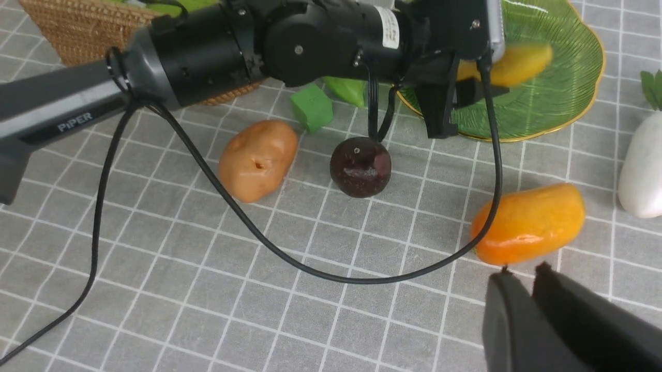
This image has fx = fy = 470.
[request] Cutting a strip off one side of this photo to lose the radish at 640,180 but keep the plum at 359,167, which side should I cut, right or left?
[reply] right
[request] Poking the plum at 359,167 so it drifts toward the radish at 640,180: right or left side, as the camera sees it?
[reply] left
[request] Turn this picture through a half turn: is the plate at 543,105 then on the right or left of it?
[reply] left
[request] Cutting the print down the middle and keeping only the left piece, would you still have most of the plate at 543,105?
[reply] no
